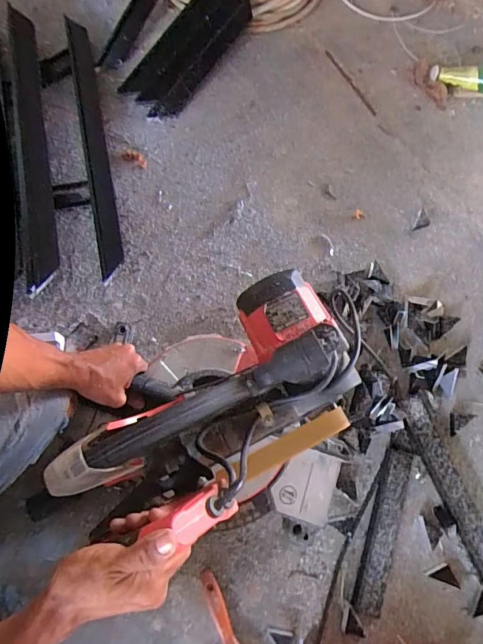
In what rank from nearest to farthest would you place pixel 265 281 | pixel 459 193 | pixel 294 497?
pixel 265 281, pixel 294 497, pixel 459 193

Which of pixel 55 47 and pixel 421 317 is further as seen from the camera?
pixel 55 47

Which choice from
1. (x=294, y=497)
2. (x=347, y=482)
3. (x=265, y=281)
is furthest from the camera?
(x=347, y=482)

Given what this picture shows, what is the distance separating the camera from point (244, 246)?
85.1cm

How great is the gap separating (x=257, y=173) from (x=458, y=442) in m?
0.653

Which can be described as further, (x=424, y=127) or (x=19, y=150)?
(x=424, y=127)

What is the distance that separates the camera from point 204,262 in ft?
2.739

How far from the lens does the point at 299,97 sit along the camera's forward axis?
951mm

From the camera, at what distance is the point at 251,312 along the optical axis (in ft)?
1.797

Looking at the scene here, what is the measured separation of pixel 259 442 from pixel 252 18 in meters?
0.960

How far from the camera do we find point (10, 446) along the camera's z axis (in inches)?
20.84

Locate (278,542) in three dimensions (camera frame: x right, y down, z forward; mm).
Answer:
(61, 364, 699)

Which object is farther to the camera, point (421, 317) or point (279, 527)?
point (421, 317)

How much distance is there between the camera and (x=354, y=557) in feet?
2.281

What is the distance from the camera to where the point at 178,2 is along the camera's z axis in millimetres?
988

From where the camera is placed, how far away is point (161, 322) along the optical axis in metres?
0.791

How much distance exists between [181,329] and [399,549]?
0.530m

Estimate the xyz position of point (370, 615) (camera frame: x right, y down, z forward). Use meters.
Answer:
(0.201, 0.458, 0.661)

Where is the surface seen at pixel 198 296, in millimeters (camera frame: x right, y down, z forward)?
(-82, -48, 812)

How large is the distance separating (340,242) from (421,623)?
673 millimetres

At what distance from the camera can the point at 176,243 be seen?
843 mm

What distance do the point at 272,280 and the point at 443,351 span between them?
43.4 centimetres

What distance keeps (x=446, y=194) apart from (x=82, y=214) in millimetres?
757
